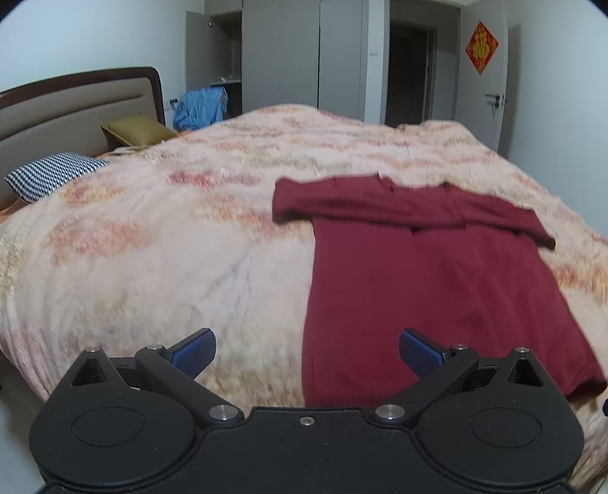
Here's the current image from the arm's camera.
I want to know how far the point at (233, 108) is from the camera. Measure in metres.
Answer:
2.79
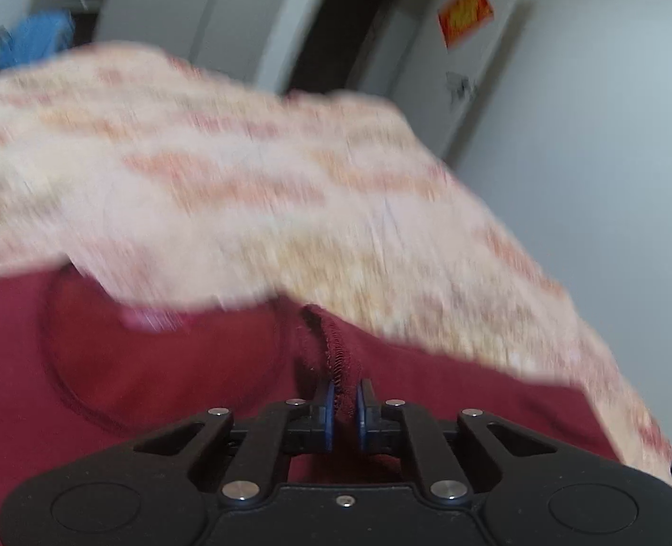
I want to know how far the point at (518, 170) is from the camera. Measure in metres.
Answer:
1.75
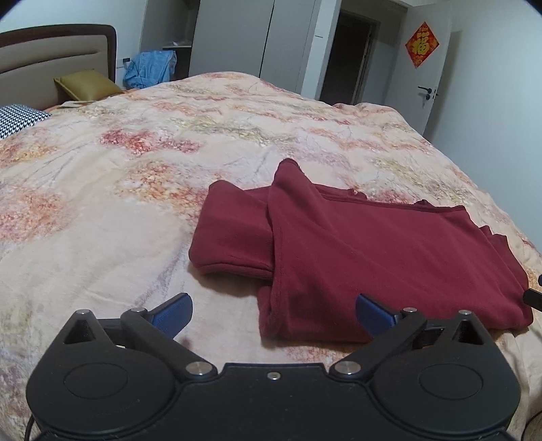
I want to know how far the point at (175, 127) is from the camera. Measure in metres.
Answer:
0.53
